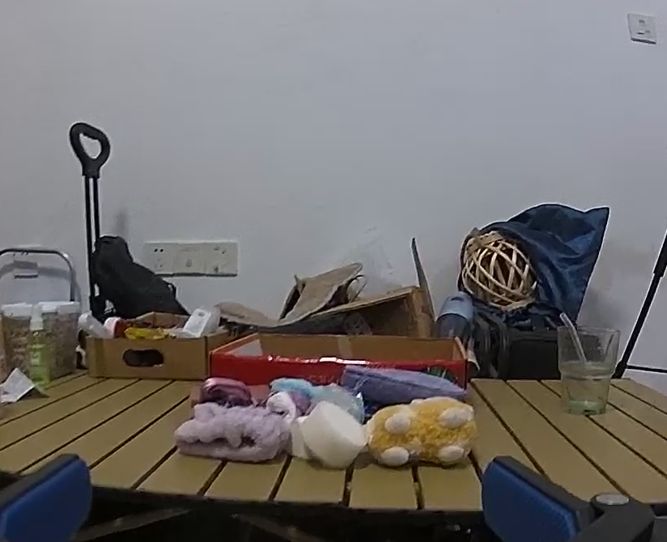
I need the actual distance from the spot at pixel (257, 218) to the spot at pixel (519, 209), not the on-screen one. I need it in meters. About 0.68m apart.
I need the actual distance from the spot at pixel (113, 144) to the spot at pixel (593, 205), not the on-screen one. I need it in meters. About 1.31m apart.
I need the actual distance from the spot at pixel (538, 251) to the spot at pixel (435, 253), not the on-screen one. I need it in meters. About 0.30m apart.
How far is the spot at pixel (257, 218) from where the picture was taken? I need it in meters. Roughly 1.55m.
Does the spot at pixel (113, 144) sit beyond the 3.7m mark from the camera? no
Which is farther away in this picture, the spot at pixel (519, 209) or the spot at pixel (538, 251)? The spot at pixel (519, 209) is deeper.
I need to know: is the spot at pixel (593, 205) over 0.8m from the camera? yes
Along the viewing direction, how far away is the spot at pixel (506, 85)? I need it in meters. Depth: 1.51m.
